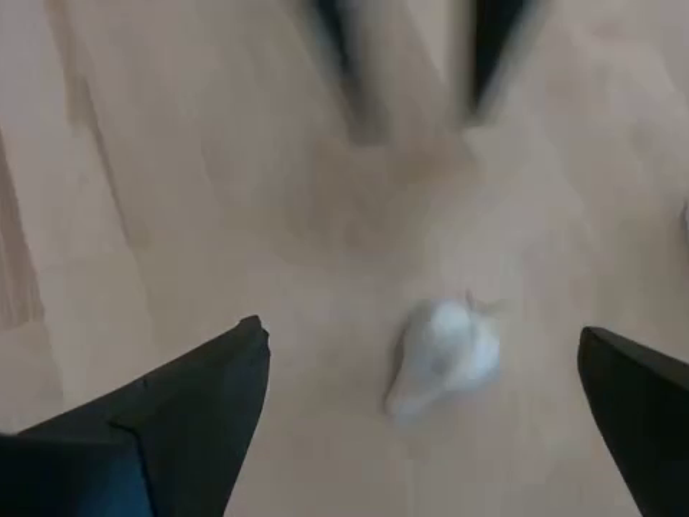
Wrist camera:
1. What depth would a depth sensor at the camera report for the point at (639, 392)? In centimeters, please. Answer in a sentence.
From where the picture was taken, the point at (639, 392) is about 8.1 cm away.
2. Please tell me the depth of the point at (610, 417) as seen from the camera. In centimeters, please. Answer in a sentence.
From where the picture was taken, the point at (610, 417) is about 8.9 cm away.
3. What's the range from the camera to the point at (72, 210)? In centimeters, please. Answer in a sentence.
The range from the camera to the point at (72, 210) is 25.1 cm.
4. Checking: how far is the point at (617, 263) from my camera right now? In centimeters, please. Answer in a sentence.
Looking through the camera, the point at (617, 263) is about 24.2 cm away.
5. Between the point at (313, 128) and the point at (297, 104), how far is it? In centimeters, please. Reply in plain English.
Straight-line distance, the point at (297, 104) to the point at (313, 128): 1.7 cm.
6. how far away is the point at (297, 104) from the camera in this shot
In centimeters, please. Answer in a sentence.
Along the camera's viewing axis, the point at (297, 104) is 26.5 cm out.
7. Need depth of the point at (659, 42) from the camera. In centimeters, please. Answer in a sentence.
The point at (659, 42) sits 27.6 cm from the camera.
